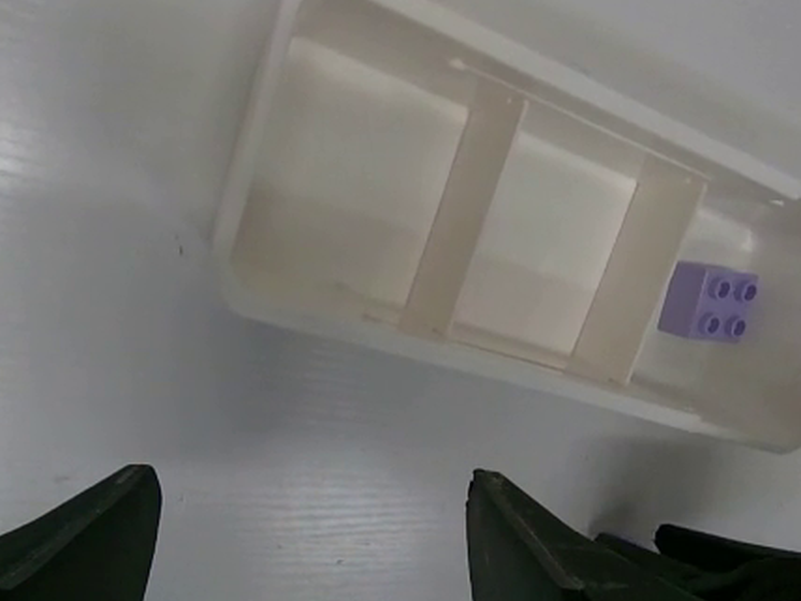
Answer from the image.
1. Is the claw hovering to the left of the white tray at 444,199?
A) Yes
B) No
A
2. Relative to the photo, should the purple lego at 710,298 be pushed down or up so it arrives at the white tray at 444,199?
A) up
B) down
A
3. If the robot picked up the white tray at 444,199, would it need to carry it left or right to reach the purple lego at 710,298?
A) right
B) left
A
